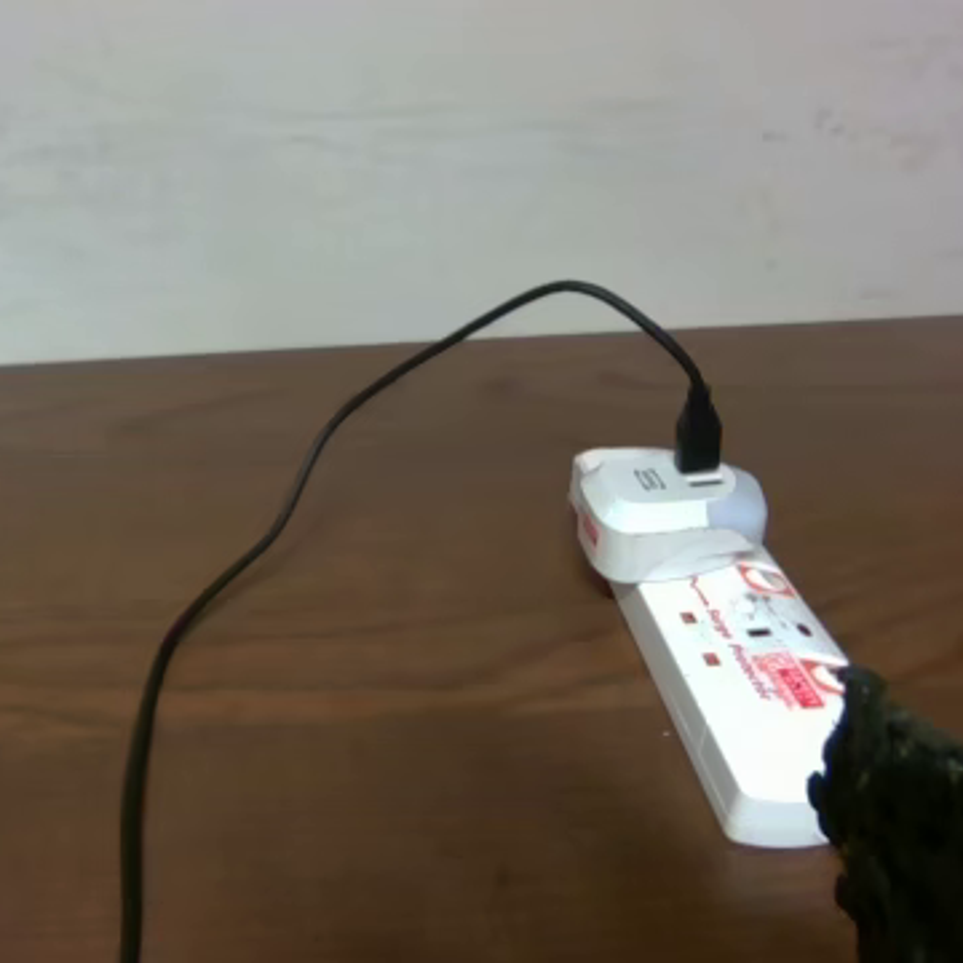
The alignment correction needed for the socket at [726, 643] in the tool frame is 12.8 centimeters to the right and 11.4 centimeters down.
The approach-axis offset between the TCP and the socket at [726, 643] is 18.9 centimeters.
